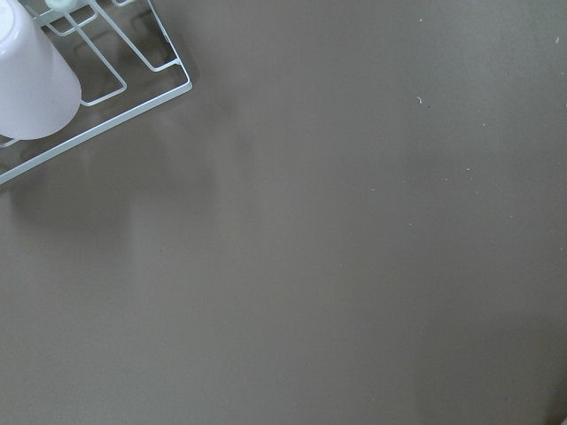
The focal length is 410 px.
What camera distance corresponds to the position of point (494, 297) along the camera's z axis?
0.40 m

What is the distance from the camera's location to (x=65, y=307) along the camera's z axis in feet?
1.26

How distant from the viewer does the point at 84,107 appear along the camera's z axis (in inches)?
15.96

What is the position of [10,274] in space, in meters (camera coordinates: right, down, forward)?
(-0.258, 0.056, 0.387)

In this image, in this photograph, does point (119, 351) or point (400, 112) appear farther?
point (400, 112)

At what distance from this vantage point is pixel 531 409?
38.7 centimetres

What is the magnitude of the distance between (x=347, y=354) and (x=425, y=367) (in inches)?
2.95

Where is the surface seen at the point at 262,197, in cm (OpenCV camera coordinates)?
(-2.1, -1.7, 40.3)

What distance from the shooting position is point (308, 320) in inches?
15.37

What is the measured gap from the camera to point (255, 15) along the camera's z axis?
0.42 metres

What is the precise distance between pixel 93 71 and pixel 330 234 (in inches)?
11.25

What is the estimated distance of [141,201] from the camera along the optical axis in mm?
399

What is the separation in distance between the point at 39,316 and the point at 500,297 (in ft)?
1.44

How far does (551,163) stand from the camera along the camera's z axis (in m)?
0.42

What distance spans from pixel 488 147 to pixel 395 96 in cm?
10.7

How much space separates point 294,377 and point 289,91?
27.8 centimetres

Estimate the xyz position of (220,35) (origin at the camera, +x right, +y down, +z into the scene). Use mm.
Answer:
(-65, -183, 420)

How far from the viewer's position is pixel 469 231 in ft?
1.33

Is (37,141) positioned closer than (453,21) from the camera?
Yes

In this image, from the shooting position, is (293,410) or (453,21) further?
(453,21)

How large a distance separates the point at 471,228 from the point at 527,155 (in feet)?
0.32
